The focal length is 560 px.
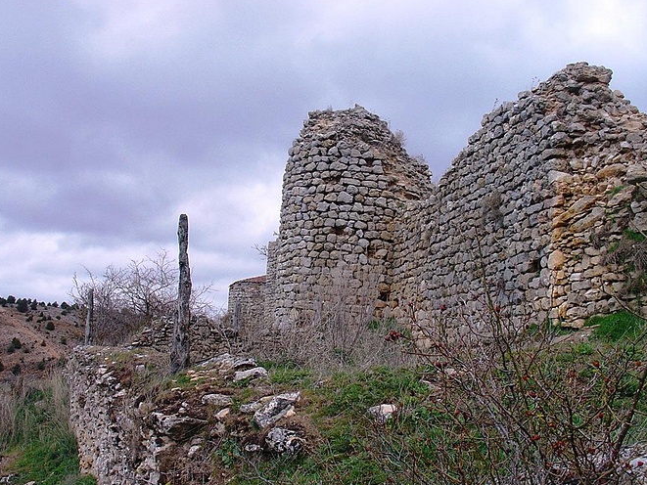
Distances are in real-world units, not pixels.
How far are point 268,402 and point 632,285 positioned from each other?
4246 millimetres

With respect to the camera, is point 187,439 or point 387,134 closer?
point 187,439

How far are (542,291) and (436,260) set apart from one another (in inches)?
116

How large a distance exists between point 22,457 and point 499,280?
9.22 m

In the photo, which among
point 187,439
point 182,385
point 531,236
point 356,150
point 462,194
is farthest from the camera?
point 356,150

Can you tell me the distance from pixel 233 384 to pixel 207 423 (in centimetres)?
72

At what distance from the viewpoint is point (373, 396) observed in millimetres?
4926

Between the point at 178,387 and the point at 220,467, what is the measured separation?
1.75 metres

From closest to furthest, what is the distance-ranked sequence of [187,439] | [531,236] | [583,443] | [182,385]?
[583,443] → [187,439] → [182,385] → [531,236]

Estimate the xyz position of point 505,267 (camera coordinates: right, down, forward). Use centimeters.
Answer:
(265, 36, 827)

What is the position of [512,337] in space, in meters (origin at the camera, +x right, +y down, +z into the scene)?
(0.87, 0.44, 2.62)

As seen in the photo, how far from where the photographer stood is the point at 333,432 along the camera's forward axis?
4532mm

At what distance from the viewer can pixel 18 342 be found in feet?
115

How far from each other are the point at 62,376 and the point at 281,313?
6970 millimetres

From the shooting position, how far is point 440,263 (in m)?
10.0

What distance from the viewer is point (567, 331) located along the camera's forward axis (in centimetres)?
674

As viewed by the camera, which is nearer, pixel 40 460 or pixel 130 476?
pixel 130 476

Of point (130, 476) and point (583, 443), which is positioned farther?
point (130, 476)

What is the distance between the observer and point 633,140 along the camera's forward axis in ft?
24.0

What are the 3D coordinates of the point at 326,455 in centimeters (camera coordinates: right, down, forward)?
(2, 160, 423)

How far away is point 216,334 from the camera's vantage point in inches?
389

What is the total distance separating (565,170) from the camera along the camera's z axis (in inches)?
295

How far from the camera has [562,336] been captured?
6636 mm
